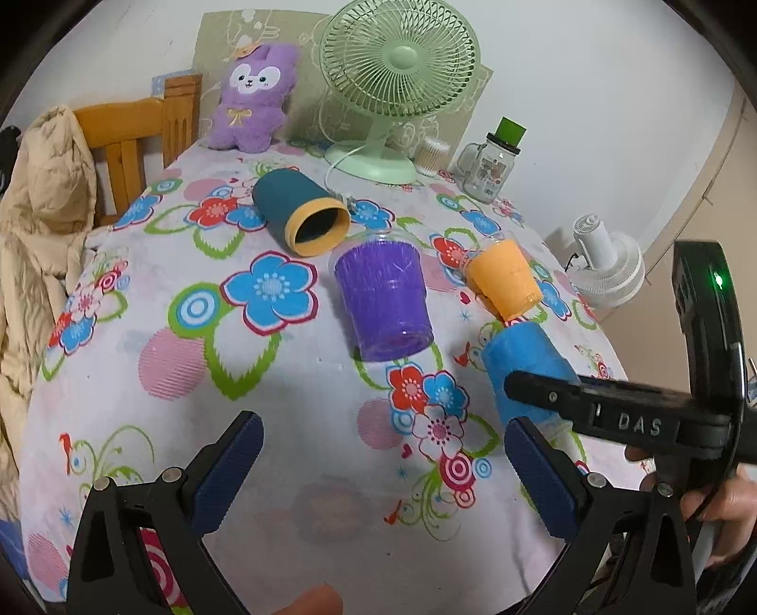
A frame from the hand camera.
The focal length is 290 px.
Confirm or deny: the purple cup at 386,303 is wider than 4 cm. Yep.
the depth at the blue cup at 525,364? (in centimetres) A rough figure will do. Somewhere near 17 cm.
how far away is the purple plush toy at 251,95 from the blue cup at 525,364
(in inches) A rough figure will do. Close to 21 in.
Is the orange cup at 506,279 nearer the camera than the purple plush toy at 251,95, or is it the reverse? It's the orange cup.
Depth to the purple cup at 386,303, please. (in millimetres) It's about 190 mm away.
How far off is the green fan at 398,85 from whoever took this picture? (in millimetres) About 280 mm from the camera.
